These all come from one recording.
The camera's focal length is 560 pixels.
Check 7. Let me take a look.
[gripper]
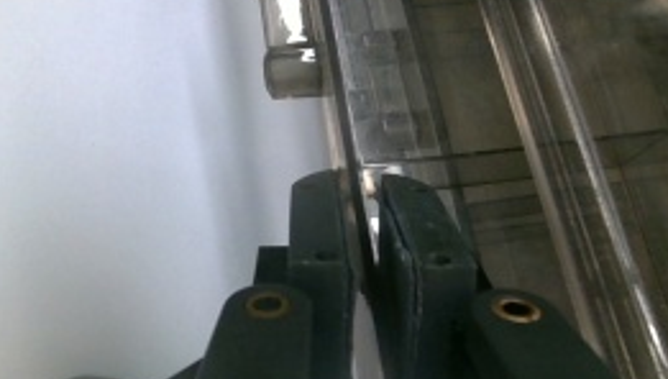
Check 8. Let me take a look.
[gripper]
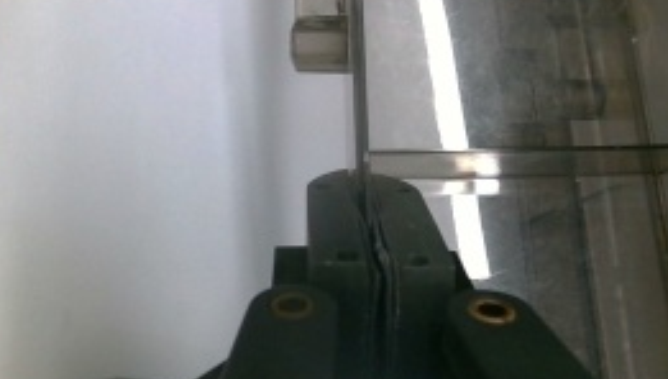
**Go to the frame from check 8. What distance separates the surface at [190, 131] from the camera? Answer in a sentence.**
The surface at [190, 131] has a depth from the camera of 19.0 centimetres.

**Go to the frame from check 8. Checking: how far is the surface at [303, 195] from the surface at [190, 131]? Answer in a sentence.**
The segment joining the surface at [303, 195] and the surface at [190, 131] has a length of 4.5 centimetres.

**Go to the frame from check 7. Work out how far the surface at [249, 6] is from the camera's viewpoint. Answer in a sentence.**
The picture puts the surface at [249, 6] at a depth of 21.9 centimetres.

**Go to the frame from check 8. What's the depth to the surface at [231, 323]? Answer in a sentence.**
In camera coordinates, the surface at [231, 323] has a depth of 17.7 centimetres.

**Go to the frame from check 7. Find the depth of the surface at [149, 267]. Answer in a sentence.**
The estimated depth of the surface at [149, 267] from the camera is 18.2 centimetres.

